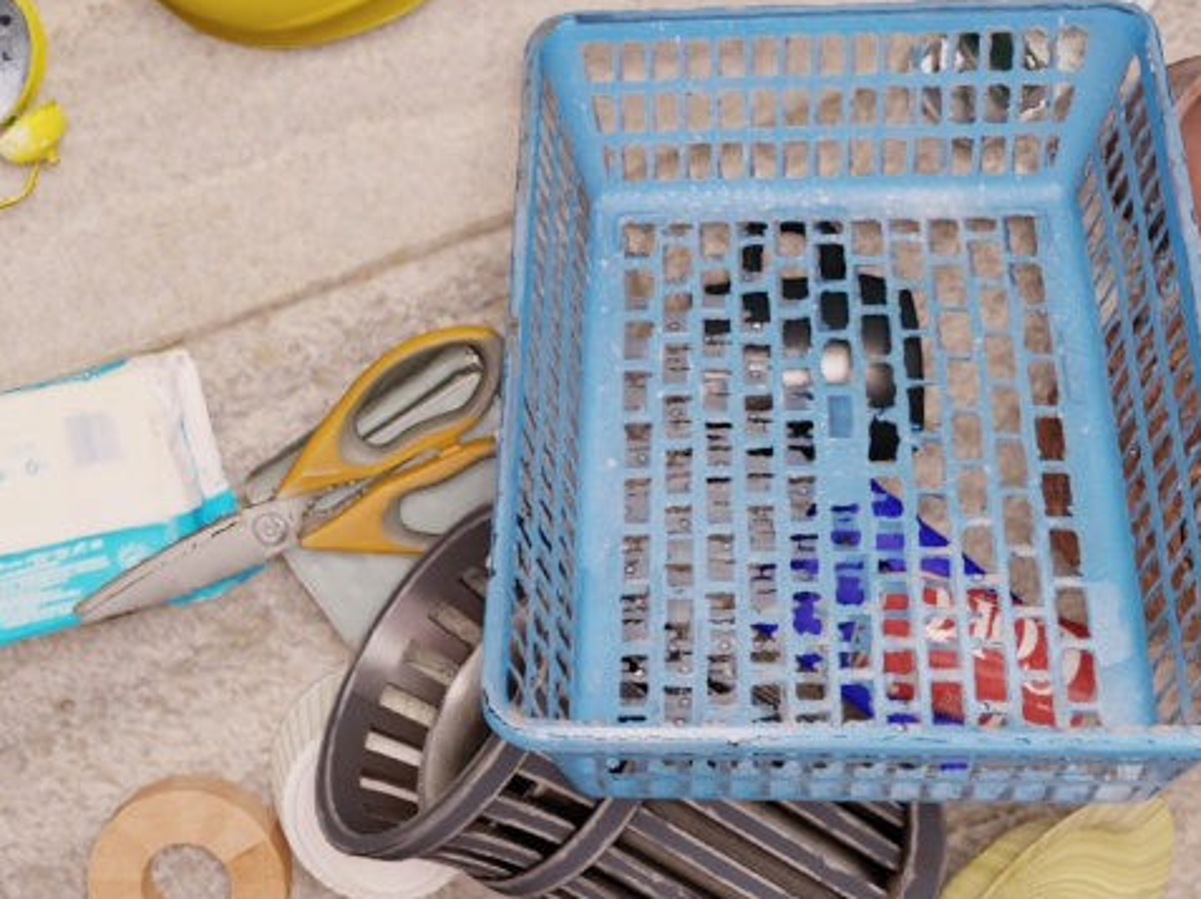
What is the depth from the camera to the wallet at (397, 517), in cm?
104.1
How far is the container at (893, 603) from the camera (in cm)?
101.5
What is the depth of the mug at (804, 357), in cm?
100.5
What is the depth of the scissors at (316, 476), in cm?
100.2
